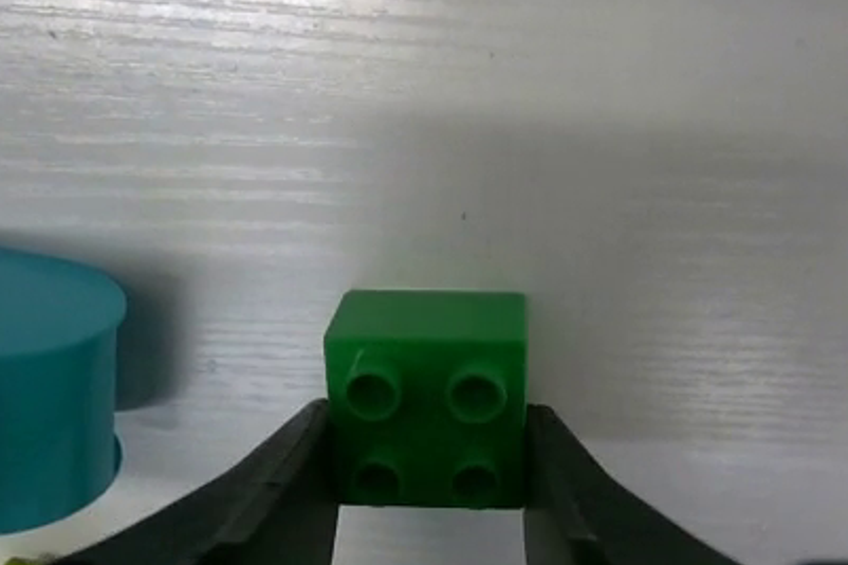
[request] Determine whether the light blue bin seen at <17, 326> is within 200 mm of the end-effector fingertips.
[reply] yep
